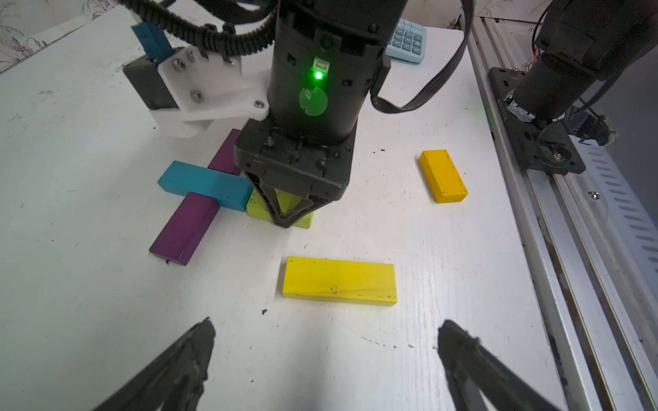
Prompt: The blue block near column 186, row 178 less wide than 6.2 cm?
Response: Yes

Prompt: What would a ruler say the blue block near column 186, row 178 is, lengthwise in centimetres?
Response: Roughly 9.3 cm.

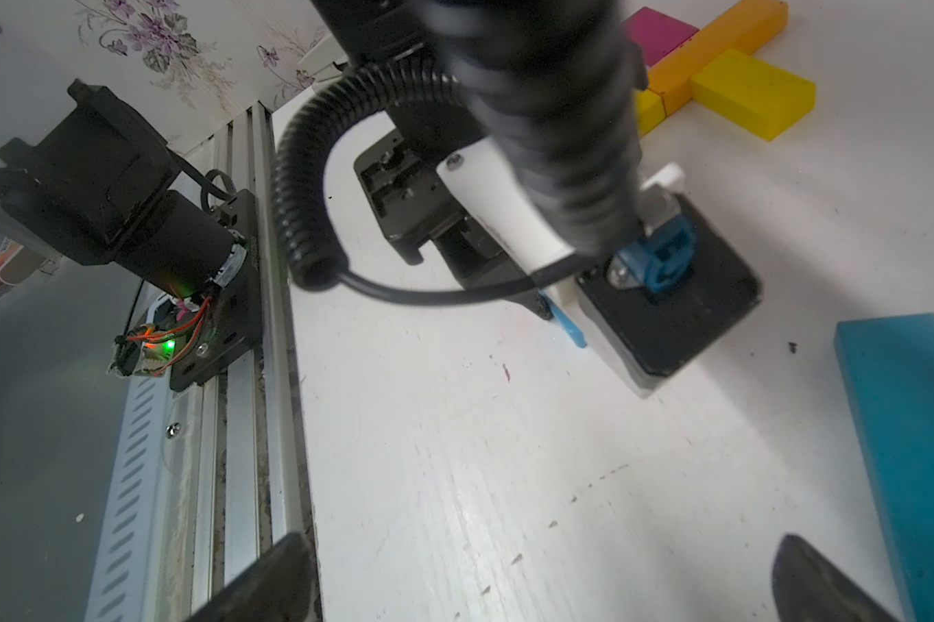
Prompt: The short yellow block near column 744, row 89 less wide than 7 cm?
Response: Yes

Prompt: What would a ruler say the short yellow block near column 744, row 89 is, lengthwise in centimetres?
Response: Roughly 6.1 cm.

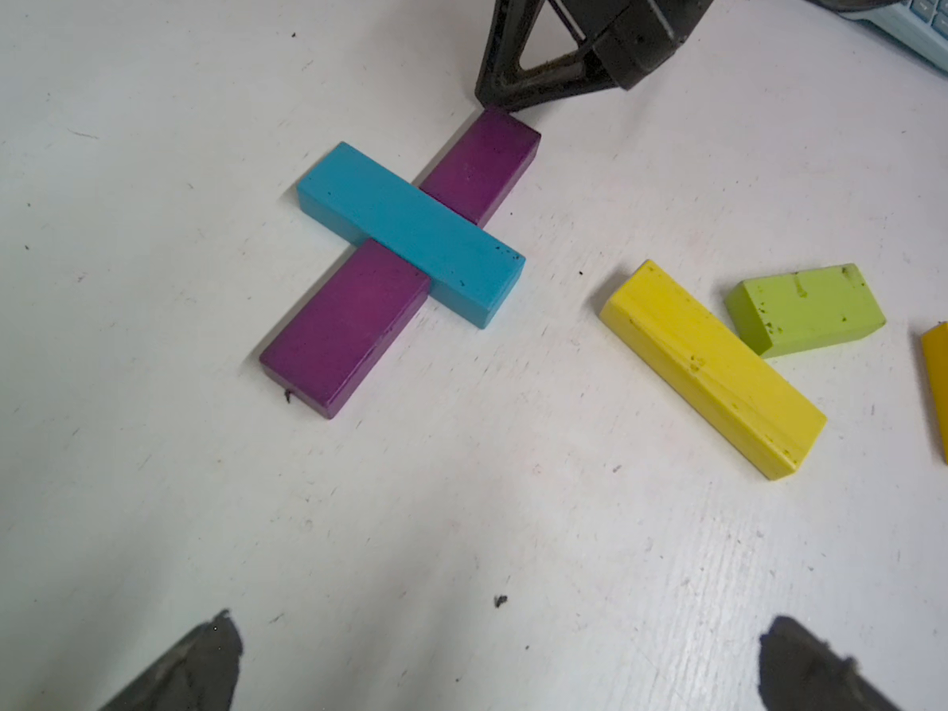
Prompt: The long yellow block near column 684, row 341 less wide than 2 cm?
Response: No

